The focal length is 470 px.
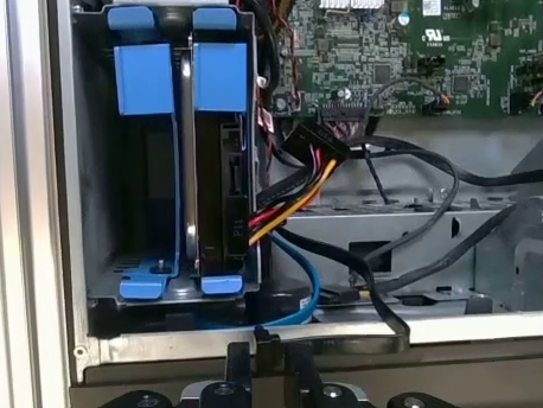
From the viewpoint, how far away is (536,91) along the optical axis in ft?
1.183

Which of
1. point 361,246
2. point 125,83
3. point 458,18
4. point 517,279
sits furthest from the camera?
point 458,18

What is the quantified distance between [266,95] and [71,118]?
142 millimetres

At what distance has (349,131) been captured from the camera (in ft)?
1.086

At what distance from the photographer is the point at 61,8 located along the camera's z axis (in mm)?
164

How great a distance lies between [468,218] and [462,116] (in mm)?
122

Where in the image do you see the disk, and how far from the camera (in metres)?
(218, 169), 0.191 metres

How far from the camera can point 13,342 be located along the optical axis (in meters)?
0.325

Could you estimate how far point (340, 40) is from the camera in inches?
13.07

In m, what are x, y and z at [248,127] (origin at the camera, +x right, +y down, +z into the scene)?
(-0.010, -0.031, 0.192)

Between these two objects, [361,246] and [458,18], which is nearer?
[361,246]

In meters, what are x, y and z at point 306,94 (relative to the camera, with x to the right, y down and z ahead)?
(0.024, -0.076, 0.330)

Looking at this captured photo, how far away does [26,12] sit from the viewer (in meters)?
0.317

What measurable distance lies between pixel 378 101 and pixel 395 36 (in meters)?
0.047

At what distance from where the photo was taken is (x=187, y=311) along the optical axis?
0.187 metres

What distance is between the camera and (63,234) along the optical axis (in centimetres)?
16.9

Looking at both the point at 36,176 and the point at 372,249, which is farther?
the point at 36,176

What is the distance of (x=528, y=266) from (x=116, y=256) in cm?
21.1
